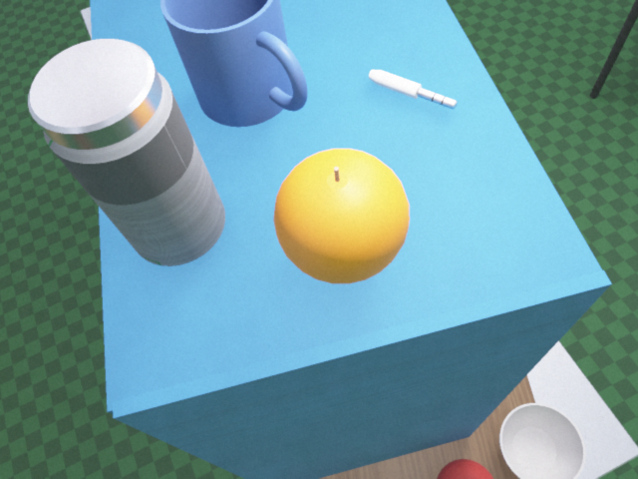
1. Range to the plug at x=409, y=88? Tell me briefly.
About 39.3 cm.
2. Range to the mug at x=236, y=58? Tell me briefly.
About 34.6 cm.
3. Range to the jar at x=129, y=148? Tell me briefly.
About 24.8 cm.
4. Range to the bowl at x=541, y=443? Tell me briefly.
About 77.1 cm.
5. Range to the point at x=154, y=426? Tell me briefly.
About 33.7 cm.
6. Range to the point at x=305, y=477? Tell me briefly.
About 73.0 cm.
